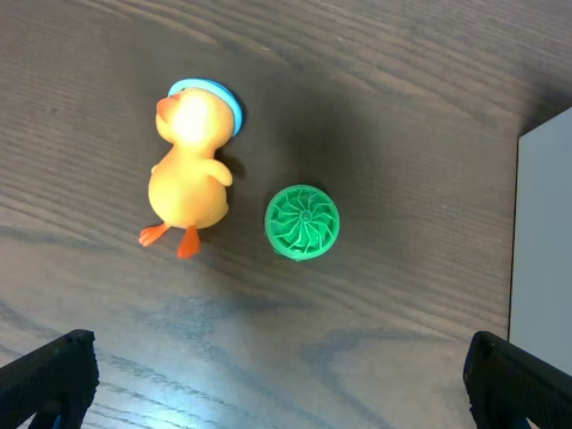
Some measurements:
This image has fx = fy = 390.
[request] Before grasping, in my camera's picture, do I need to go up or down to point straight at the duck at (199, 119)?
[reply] up
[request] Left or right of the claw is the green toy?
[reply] right
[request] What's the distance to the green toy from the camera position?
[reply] approx. 26.2 cm
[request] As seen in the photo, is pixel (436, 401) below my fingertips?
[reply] yes
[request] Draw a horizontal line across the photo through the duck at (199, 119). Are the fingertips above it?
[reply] no
